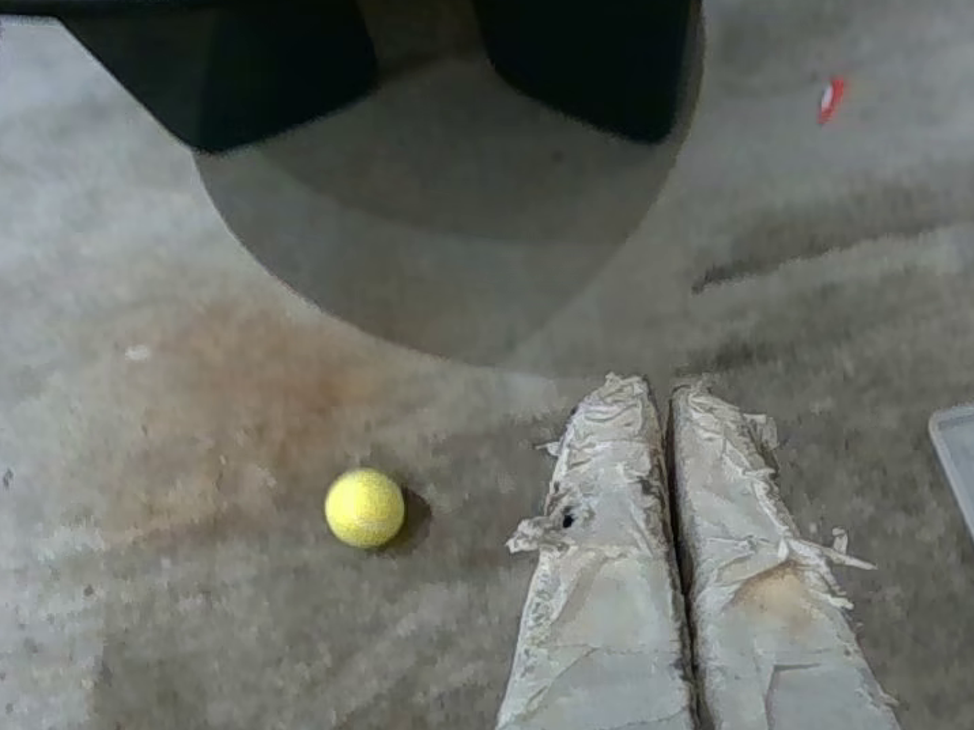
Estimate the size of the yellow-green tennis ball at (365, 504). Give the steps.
True span ~ 6.7 cm
Endpoints: (365, 469), (365, 548)
Span in the image = 548 - 469 = 79 px
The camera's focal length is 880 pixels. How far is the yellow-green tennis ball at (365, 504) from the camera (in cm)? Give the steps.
Distance = focal length * true span / span in the image = 880 * 6.7 / 79 = 74.6 cm
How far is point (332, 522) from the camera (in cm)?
74.4
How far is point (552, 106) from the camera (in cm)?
97.8
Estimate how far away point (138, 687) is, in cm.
74.9
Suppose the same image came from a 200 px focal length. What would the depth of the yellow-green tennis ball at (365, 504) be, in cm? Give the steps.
Distance = focal length * true span / span in the image = 200 * 6.7 / 79 = 17.0 cm
